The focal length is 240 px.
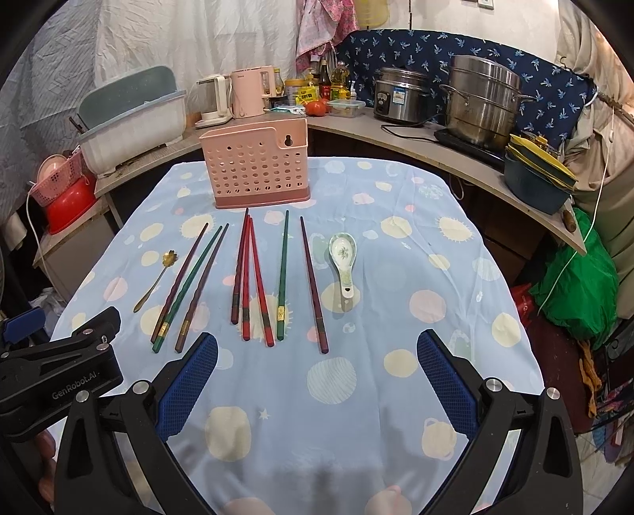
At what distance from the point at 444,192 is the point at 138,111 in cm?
88.2

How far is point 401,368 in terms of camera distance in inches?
8.59

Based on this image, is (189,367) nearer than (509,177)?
Yes

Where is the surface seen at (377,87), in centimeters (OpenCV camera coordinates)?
(25.6, -78.4, 84.5)

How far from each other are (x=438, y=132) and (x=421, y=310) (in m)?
0.747

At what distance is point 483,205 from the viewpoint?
0.624 m

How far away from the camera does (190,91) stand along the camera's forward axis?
77.6cm

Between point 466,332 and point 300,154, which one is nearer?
point 466,332

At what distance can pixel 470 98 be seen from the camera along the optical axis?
0.538m

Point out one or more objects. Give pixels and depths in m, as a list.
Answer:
- rice cooker [401, 97]: 0.800 m
- steel steamer pot [481, 102]: 0.520 m
- pink perforated utensil holder [259, 163]: 0.387 m
- white ceramic spoon [344, 261]: 0.330 m
- gold flower-shaped spoon [155, 279]: 0.308 m
- light blue patterned cloth [396, 316]: 0.266 m

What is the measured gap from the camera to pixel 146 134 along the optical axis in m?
0.561

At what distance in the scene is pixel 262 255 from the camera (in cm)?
34.2

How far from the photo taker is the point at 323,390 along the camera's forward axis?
0.677 ft

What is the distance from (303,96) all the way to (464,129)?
76.3cm

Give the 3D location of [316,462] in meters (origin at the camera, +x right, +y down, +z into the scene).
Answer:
(-0.002, 0.163, 0.156)

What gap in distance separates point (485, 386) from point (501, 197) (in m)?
0.641

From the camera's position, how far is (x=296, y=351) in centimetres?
23.9

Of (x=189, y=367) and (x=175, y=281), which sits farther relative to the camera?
(x=175, y=281)
